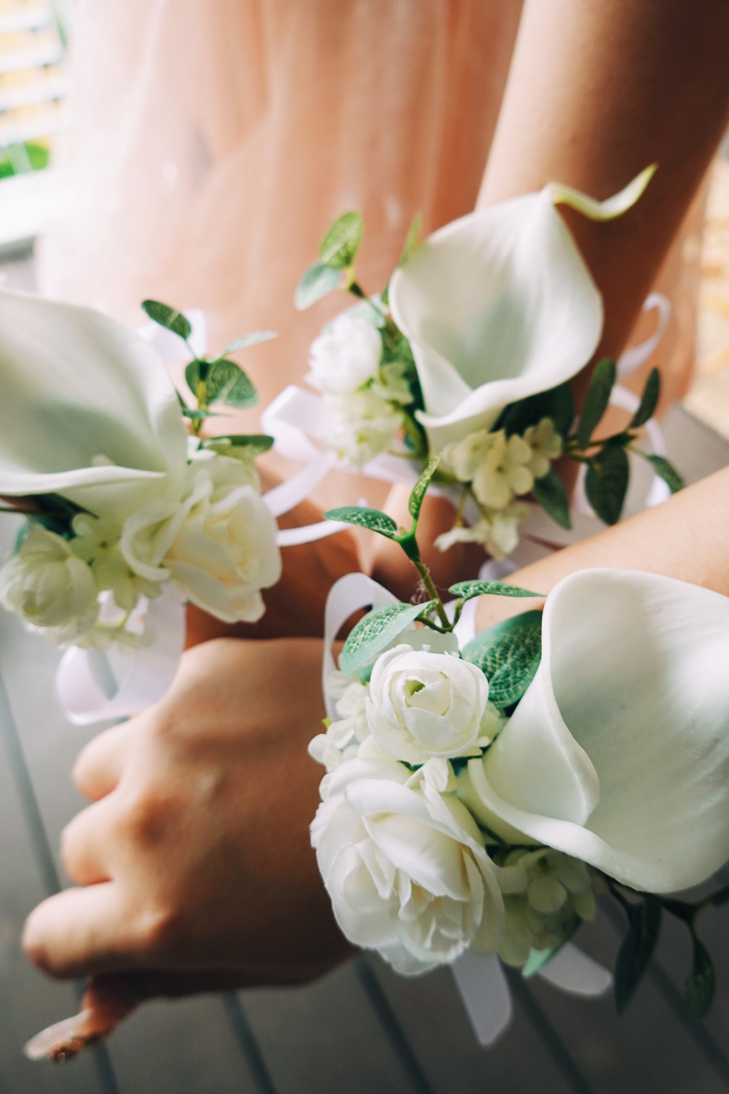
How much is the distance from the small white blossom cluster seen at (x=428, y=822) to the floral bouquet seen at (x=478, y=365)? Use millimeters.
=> 154 mm
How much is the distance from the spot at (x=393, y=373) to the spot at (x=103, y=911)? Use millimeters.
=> 200 mm
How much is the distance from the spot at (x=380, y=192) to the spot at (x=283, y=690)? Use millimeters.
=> 235 mm
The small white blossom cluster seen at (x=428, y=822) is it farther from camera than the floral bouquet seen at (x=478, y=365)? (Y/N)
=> N
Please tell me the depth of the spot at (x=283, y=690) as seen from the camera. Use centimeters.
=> 35.4 cm
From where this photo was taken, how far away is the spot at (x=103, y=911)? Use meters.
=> 0.345 m
